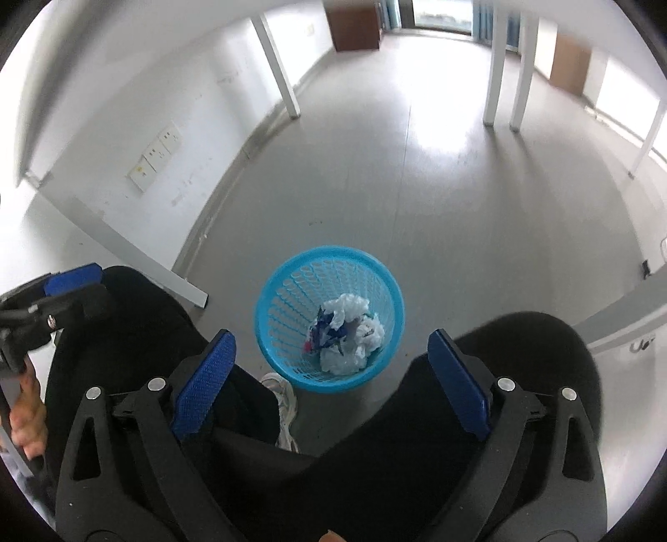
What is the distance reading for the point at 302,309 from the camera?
58.3 centimetres

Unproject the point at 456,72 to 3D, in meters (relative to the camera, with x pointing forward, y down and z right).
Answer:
(1.187, -1.279, 0.819)

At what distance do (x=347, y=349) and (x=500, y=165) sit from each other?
86.8 cm

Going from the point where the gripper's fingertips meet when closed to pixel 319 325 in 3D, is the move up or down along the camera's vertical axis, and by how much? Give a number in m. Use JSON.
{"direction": "down", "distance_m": 0.103}

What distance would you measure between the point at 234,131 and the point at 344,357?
0.984 metres

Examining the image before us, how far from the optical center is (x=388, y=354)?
14.55 inches

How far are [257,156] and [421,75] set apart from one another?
1.140m

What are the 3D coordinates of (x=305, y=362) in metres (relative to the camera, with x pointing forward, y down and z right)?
(0.537, 0.213, -0.059)

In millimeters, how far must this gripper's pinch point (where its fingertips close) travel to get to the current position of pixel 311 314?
500

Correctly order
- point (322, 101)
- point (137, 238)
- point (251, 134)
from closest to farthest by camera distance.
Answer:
1. point (137, 238)
2. point (251, 134)
3. point (322, 101)

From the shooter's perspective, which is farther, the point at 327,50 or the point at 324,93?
the point at 327,50

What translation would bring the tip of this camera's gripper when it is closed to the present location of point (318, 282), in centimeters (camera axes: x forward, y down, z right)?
(42.2, 0.0, -3.2)

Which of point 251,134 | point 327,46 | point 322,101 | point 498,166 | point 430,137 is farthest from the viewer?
point 327,46

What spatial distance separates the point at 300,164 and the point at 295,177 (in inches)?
3.06

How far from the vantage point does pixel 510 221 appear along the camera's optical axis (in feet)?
2.191

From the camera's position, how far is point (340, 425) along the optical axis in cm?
52.9

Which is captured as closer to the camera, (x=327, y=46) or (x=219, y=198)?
(x=219, y=198)

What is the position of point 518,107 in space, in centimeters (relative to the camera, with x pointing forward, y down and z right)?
(74.4, -70.2, 82.8)

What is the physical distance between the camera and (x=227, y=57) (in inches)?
28.82

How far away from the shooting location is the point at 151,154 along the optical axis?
1.946ft

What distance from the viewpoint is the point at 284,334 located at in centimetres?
51.3

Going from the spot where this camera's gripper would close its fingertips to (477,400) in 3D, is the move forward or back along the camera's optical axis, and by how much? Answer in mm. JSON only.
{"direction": "back", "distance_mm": 64}

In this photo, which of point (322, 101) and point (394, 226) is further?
point (322, 101)

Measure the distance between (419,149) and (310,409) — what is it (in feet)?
3.126

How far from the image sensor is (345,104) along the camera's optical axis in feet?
3.772

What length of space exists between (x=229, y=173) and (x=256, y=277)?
506 mm

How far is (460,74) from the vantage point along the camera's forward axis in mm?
1168
